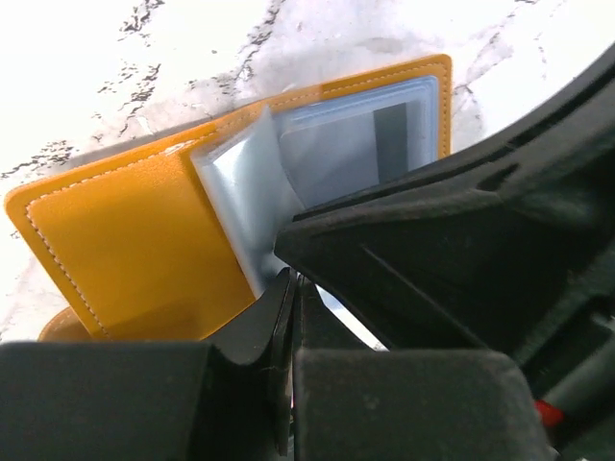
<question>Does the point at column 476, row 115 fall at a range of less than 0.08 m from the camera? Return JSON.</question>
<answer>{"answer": false}</answer>
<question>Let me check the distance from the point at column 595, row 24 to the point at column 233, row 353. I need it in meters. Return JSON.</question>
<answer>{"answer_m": 0.220}</answer>
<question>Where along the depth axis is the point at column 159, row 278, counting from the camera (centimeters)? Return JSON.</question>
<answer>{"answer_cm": 12.1}</answer>
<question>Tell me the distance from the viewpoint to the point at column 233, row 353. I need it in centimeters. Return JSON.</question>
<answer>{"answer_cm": 7.0}</answer>
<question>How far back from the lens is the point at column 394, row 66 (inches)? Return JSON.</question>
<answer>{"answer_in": 5.5}</answer>
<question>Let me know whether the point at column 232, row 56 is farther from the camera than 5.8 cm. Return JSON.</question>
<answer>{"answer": true}</answer>
